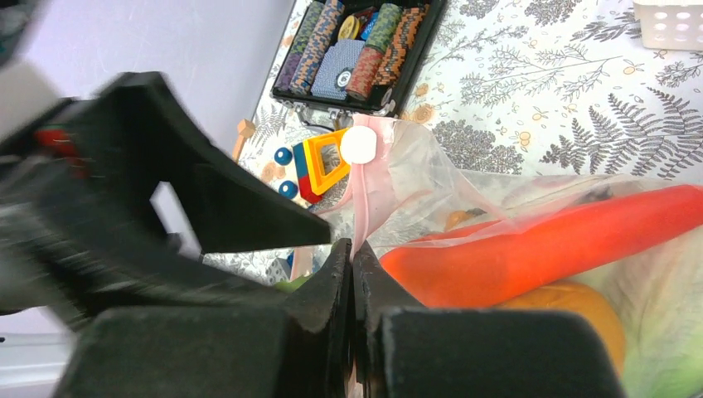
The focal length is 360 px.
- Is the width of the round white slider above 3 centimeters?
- Nope.
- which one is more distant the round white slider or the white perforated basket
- The white perforated basket.
